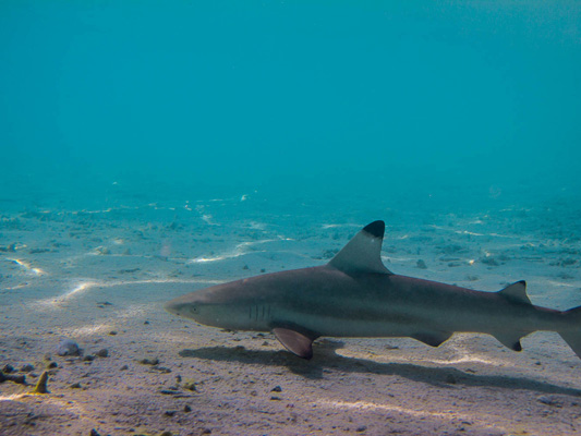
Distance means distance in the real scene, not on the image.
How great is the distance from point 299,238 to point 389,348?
28.7 feet

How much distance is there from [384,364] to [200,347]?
76.8 inches

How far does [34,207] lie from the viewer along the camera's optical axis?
20.0m

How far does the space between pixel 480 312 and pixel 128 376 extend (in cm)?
324

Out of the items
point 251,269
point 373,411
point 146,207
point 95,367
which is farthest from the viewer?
point 146,207

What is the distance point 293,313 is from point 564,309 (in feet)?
16.0

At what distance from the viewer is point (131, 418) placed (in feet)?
6.39

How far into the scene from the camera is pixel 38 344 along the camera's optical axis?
3.25 m

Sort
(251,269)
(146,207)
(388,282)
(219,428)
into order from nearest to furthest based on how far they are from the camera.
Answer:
(219,428)
(388,282)
(251,269)
(146,207)

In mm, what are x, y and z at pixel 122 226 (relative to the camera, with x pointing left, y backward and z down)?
(7334, -14708, 375)

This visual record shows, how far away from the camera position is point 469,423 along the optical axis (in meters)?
2.15

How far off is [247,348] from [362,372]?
1263mm

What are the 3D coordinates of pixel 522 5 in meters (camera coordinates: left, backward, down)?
(-54.17, -78.10, -49.36)

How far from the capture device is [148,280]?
6.70m

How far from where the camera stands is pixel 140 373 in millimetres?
2757

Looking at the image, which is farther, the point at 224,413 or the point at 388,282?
the point at 388,282

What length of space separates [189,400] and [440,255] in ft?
31.6

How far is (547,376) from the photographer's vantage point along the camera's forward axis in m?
3.37

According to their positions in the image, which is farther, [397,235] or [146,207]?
[146,207]

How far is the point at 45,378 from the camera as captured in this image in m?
2.23

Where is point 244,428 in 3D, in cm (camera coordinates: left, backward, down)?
(27, -195, 123)

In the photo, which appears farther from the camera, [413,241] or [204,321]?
[413,241]

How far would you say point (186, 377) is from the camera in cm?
272
